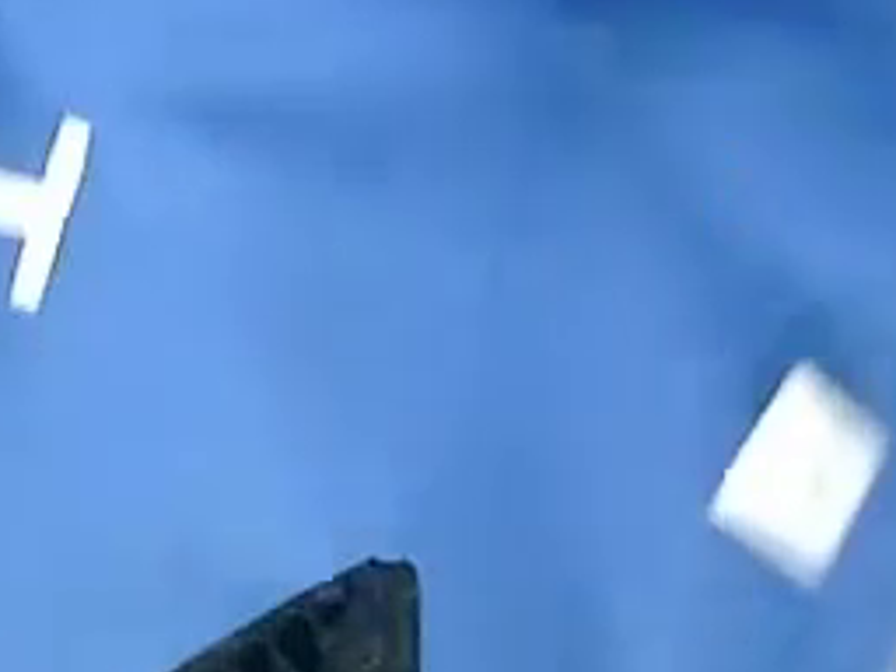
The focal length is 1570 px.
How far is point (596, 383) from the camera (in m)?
0.19
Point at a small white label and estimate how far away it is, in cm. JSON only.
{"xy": [806, 463], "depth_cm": 19.0}
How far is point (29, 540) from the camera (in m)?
0.20
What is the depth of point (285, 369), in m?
0.19
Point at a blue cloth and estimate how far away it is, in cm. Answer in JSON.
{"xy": [526, 26], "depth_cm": 17.4}
